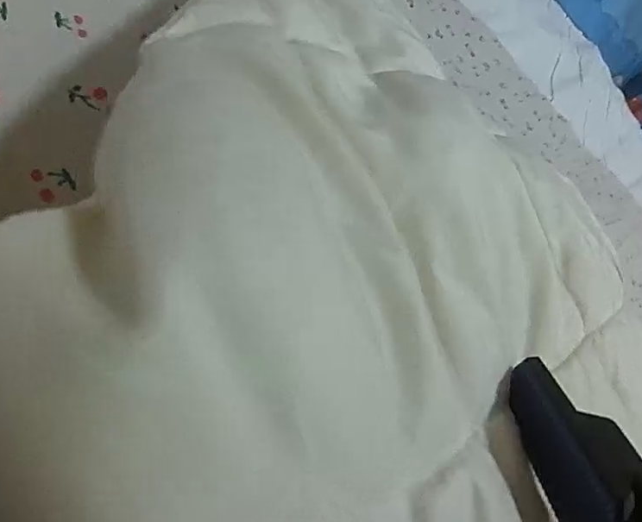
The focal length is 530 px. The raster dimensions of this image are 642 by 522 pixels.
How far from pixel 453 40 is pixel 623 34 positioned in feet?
2.44

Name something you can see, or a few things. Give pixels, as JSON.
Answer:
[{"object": "cream quilted garment", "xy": [259, 326]}]

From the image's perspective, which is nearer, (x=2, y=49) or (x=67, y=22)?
(x=2, y=49)

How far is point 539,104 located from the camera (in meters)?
0.63

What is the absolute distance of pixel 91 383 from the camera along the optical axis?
0.208 feet

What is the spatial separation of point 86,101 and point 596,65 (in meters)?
0.94

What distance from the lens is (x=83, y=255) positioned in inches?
2.89

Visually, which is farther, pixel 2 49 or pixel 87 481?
pixel 2 49

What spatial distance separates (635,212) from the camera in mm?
733

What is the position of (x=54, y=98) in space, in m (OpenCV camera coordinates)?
(-0.078, -0.046, 0.135)

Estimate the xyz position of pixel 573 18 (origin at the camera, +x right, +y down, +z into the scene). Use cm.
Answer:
(53.1, -50.3, 94.0)

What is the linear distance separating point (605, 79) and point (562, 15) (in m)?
0.15

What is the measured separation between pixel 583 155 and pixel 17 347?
764 mm

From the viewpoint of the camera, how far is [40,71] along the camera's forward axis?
0.437 feet

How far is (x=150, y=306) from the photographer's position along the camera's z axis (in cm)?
7.2

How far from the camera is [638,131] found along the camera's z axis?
2.925 ft

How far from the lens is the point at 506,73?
0.58 metres
